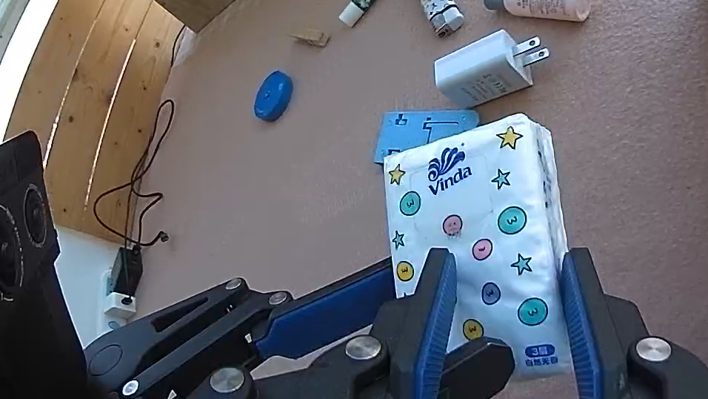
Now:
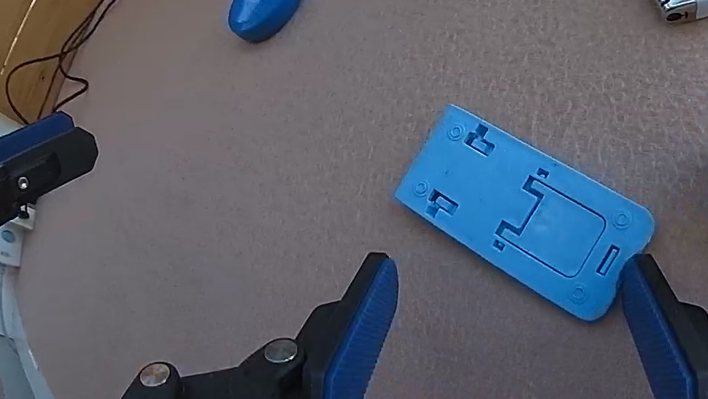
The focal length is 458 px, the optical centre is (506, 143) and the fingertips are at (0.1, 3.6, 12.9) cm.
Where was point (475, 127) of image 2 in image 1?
[397, 115]
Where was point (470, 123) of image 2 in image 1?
[395, 115]
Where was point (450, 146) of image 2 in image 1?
[391, 128]
